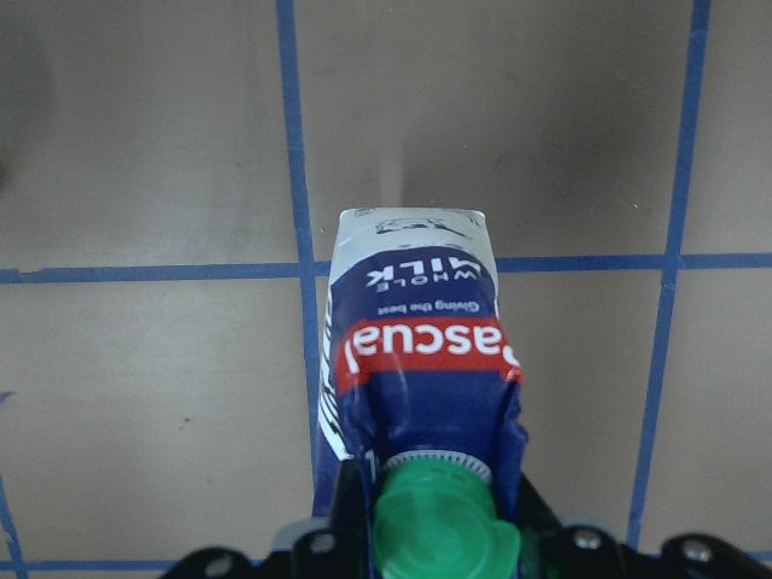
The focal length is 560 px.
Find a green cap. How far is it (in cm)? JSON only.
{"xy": [438, 530], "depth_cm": 12.6}
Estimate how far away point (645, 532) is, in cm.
42.6
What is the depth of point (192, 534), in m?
0.429
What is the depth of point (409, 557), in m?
0.126
